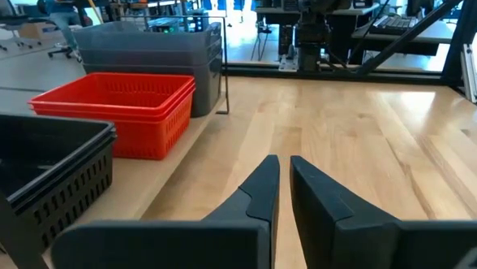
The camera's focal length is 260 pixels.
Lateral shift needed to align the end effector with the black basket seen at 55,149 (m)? left 0.230
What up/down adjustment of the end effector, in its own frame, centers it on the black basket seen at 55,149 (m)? down 0.064
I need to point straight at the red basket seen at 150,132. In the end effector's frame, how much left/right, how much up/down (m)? left 0.131, down 0.049
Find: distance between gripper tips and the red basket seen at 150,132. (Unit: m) 0.221
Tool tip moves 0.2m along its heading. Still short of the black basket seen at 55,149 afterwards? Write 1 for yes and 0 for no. 0
